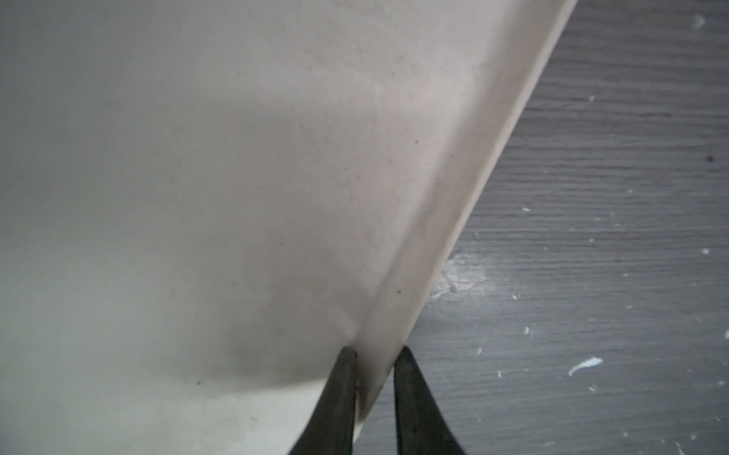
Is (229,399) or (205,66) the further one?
(229,399)

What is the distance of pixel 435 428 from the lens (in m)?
0.060

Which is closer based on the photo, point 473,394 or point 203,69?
point 203,69

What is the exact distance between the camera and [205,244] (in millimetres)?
79

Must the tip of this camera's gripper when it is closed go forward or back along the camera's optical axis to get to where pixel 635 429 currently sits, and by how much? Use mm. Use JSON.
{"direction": "forward", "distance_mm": 25}

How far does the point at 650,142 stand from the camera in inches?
3.08

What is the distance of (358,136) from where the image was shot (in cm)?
7.6

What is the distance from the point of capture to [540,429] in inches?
4.44

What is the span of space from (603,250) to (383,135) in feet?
0.282

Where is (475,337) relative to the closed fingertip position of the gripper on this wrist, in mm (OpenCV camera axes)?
(39, -9, 1)

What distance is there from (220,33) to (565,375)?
0.164 meters

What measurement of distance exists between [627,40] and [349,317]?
0.112 metres

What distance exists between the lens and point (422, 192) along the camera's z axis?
0.266 ft

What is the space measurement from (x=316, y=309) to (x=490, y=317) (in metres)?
0.063

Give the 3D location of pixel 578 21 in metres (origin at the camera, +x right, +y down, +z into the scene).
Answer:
(0.055, -0.050, 0.068)

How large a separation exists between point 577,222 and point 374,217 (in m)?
0.068

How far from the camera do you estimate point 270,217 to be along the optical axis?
0.078 metres

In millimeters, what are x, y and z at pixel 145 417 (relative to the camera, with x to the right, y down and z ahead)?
(-83, 68, 93)

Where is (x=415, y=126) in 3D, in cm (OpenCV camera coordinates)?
(1.3, -2.6, 7.6)

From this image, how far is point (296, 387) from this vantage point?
0.308ft

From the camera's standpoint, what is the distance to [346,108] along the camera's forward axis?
0.074 m

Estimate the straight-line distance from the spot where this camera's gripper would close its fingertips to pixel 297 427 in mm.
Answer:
39

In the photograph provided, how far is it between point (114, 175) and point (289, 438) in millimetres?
105

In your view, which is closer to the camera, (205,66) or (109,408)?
(205,66)

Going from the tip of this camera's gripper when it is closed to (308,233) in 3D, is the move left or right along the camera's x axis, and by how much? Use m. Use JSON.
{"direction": "left", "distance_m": 0.020}
